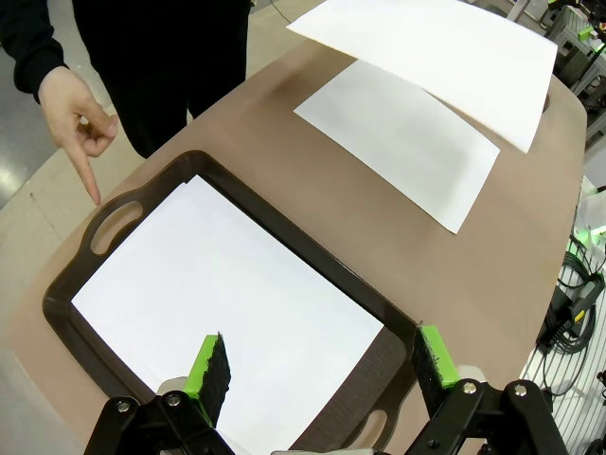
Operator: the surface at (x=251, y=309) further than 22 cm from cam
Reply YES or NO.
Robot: YES
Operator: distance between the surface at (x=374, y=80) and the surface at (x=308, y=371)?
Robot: Roughly 46.9 cm.
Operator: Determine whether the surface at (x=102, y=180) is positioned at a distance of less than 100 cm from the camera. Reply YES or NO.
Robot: NO
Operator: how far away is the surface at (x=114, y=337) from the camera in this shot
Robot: I'd estimate 34.1 cm.
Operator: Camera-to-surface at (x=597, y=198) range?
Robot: It's 66.1 cm away.
